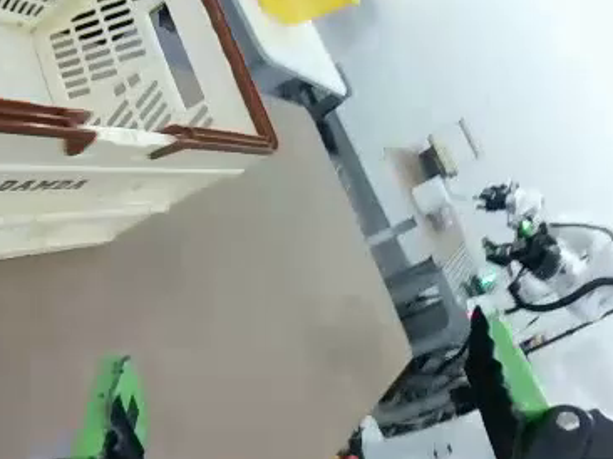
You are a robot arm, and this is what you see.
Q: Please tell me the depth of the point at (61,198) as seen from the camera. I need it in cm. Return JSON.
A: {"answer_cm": 36.8}
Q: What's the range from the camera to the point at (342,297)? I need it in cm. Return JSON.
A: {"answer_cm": 105.4}
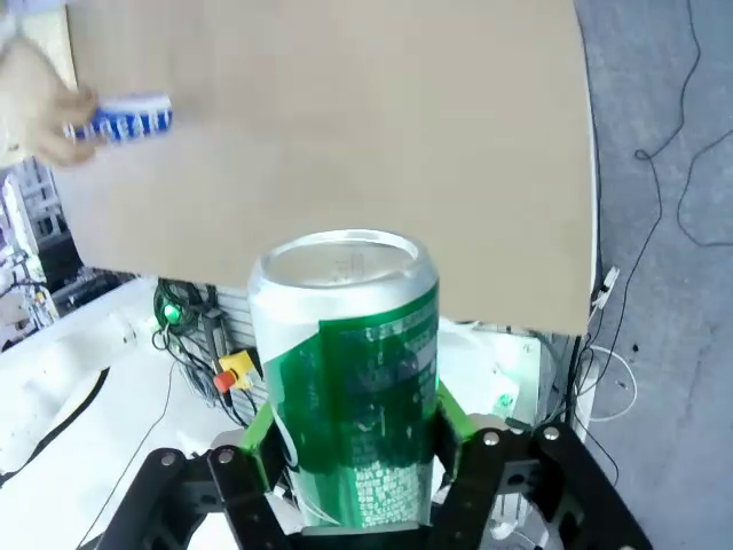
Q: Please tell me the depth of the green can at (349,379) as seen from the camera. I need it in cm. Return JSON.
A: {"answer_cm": 9.9}
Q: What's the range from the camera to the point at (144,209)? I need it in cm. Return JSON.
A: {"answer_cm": 61.0}
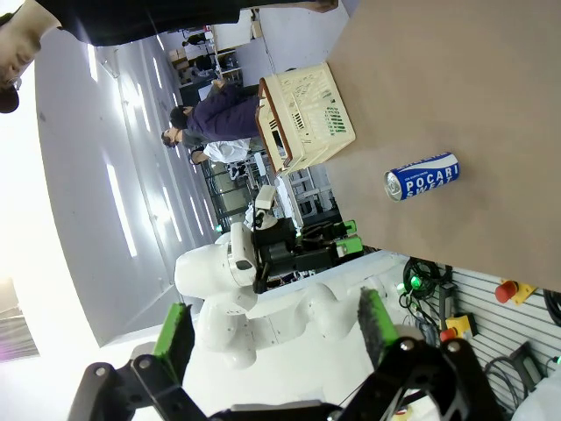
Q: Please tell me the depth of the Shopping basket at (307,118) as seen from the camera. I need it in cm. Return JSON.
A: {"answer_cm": 84.6}
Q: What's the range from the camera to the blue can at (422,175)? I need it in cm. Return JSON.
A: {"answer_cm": 46.8}
